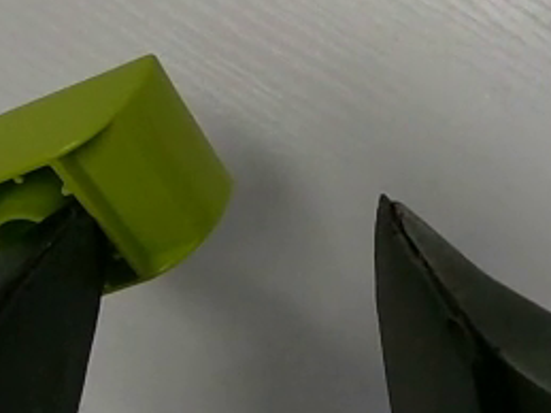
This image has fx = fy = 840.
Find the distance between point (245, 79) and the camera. 8.6 inches
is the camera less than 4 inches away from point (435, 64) No
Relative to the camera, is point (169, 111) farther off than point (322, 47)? No
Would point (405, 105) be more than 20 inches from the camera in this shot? No
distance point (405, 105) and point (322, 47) 1.0 inches
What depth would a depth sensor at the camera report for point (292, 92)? 8.6 inches
